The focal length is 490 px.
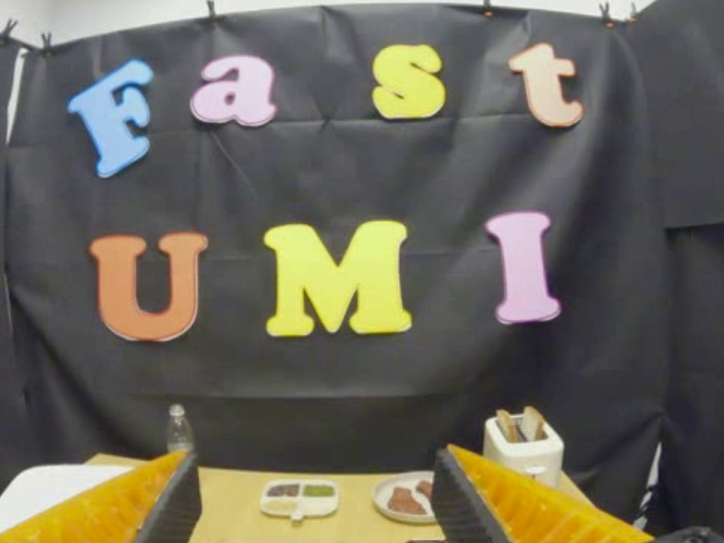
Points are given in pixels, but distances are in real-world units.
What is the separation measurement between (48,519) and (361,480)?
3.269 feet

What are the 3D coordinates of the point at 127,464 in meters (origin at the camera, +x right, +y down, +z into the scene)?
(-0.559, 0.540, 0.980)

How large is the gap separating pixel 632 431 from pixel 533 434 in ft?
1.78

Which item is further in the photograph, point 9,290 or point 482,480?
point 9,290

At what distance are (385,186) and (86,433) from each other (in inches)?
42.96

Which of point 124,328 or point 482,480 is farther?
point 124,328

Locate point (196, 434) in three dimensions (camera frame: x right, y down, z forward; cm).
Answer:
(-40.5, 46.6, 108.5)

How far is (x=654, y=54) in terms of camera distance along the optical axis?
1.15m

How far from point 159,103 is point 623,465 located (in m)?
1.74

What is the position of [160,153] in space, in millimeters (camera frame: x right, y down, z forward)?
(-524, -357, 1150)

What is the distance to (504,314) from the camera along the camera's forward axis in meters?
1.15

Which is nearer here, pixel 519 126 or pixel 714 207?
pixel 714 207

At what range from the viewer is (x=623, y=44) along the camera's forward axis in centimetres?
125.4

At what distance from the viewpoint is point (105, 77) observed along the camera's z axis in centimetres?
111.5

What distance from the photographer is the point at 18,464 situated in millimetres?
943

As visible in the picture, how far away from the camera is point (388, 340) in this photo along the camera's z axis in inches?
44.86

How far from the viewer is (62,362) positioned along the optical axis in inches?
41.20

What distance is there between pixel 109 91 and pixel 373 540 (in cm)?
137.6

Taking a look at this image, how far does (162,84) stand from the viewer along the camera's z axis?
116.9cm

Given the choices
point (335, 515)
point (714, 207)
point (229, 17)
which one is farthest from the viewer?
point (229, 17)

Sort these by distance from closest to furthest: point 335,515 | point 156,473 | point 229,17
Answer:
1. point 156,473
2. point 335,515
3. point 229,17

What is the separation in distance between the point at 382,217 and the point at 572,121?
2.144 feet

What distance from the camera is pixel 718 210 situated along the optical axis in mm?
967
